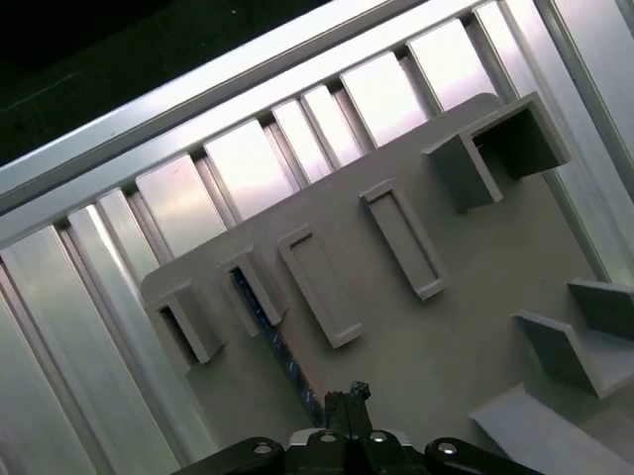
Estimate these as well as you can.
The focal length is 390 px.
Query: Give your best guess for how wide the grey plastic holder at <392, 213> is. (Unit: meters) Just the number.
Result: 0.018
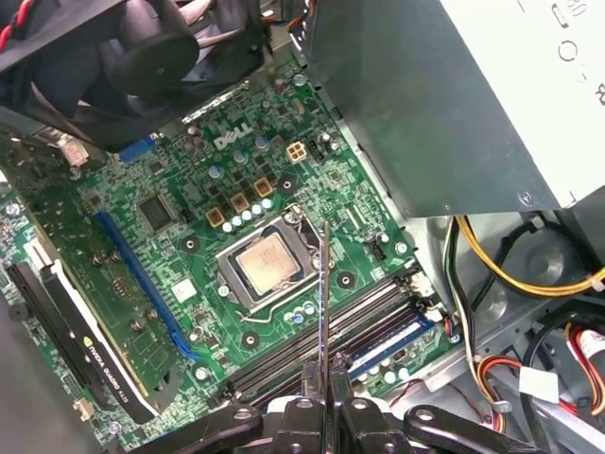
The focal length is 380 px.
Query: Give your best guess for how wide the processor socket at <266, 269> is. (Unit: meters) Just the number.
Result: 0.068
